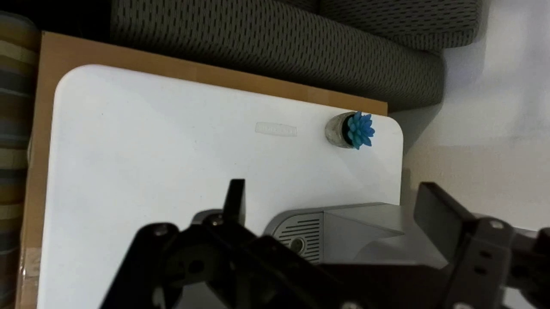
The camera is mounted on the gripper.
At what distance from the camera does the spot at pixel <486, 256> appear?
Seen from the camera, the spot at pixel <486, 256> lies at a depth of 9.0 centimetres.
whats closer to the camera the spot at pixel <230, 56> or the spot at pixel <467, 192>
Between the spot at pixel <467, 192> and the spot at pixel <230, 56>, the nearer to the camera turns out to be the spot at pixel <230, 56>.
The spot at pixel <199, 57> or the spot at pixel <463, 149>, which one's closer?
Looking at the spot at pixel <463, 149> and the spot at pixel <199, 57>, what sits nearer the lens is the spot at pixel <199, 57>.
